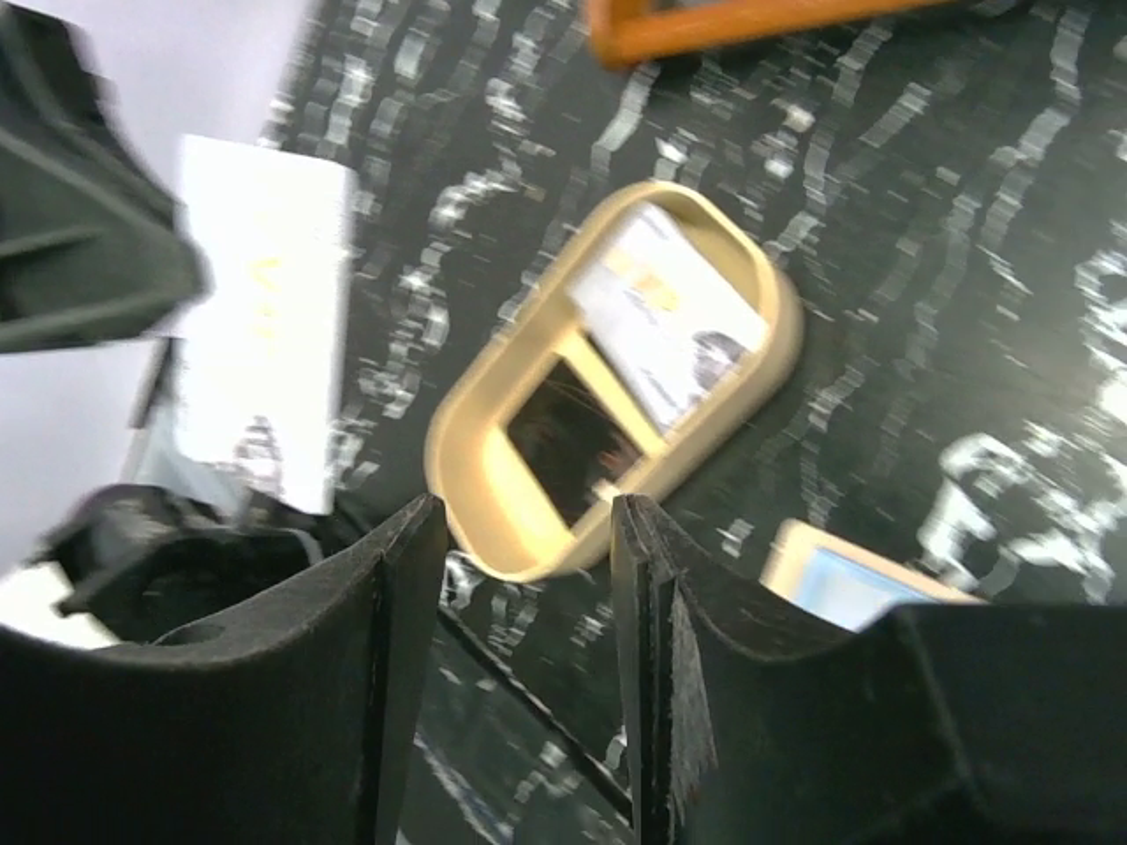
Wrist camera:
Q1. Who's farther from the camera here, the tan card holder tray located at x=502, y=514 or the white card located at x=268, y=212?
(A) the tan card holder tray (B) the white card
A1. (A)

